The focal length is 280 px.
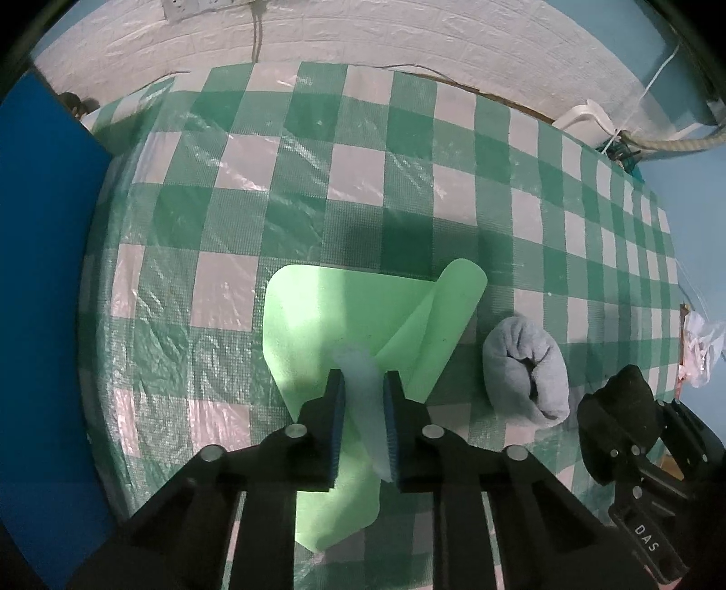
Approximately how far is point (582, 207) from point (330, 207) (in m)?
0.215

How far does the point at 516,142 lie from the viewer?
15.6cm

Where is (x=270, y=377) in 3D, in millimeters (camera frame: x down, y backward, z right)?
(34, -123, -42)

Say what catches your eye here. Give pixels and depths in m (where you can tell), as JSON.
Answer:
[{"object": "light green cloth", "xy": [358, 312], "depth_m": 0.135}, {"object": "pale translucent strip", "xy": [365, 408], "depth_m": 0.120}, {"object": "black sock", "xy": [622, 408]}, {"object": "blue panel", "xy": [41, 272]}, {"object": "rolled light blue sock", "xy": [528, 368], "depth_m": 0.125}]

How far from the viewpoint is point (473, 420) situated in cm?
14.6

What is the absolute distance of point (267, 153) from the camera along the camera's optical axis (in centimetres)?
12.8

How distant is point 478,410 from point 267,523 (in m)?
0.138

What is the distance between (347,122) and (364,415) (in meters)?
0.157

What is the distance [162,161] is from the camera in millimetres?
109

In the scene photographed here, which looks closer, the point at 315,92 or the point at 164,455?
the point at 164,455

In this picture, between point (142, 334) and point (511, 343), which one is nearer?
point (142, 334)

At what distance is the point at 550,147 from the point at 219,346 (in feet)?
0.877

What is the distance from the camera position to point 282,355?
12.4 centimetres

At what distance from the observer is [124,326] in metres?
0.098

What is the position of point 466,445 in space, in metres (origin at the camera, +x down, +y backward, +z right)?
(0.042, -0.072, 0.032)

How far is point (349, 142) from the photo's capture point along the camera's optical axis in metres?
0.138

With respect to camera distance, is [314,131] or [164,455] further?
[314,131]

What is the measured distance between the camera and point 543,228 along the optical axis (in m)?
0.166
